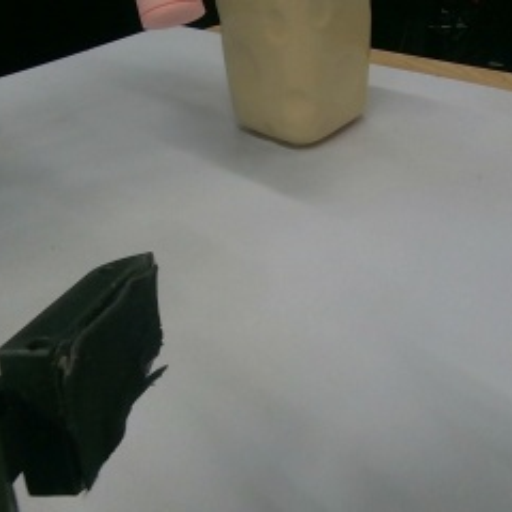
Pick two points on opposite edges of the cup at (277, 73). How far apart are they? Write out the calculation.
Real size: about 9.9 cm
Edges: (227, 73), (368, 73)
Size in the image = 368 - 227 = 141 px
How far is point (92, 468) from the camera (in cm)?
6.8
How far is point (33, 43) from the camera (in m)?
0.650
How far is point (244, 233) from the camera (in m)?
0.258
